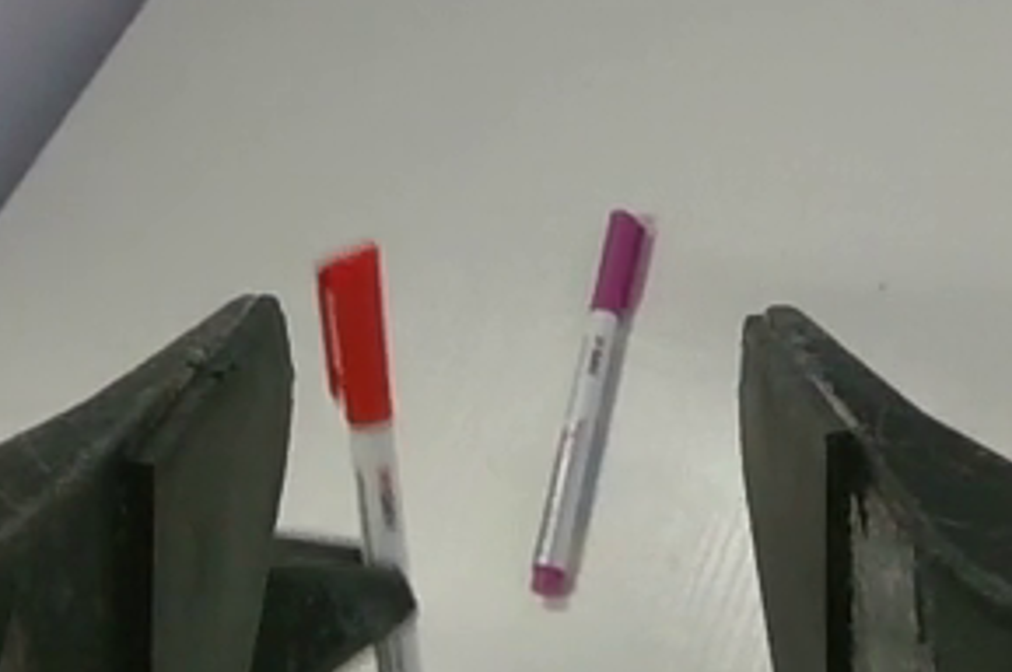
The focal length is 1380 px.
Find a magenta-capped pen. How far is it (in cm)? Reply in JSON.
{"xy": [562, 533], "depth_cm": 44.0}
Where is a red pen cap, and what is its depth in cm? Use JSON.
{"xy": [351, 306], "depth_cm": 30.7}
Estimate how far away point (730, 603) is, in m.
0.406
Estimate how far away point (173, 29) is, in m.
0.755
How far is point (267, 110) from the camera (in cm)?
66.8
